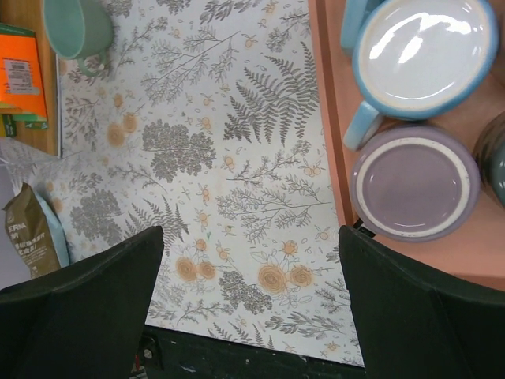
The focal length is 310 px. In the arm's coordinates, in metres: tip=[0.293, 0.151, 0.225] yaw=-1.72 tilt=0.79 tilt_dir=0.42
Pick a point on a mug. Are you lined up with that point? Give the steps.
Mug: pixel (423, 53)
Going straight down, the gripper lands at: (339, 176)
Error right in the image ≈ 0.063 m
Error up in the image ≈ 0.093 m
Image right, in the arm's axes = (cos(yaw), sin(yaw)) = (cos(-1.72), sin(-1.72)) = (-0.149, -0.989)
Image up, in the arm's axes = (-sin(yaw), cos(yaw)) = (0.989, -0.149)
Move = error right * image right + error up * image up = 0.063 * (-0.149, -0.989) + 0.093 * (0.989, -0.149) = (0.083, -0.076) m
Goal = tip + move = (0.293, 0.151) + (0.083, -0.076) = (0.376, 0.075) m
Length of the move = sqrt(0.083^2 + (-0.076)^2) = 0.113 m
Lined up (within 0.02 m)? 0.113 >= 0.02, so no
